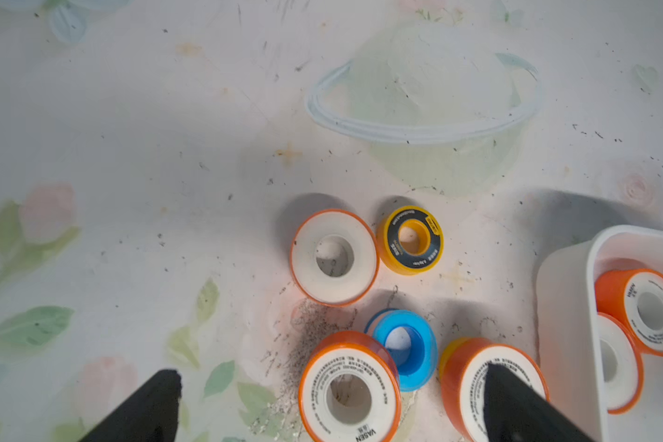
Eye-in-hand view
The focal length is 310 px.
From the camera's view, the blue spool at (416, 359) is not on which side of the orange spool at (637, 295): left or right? right
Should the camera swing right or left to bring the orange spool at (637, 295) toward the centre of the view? right
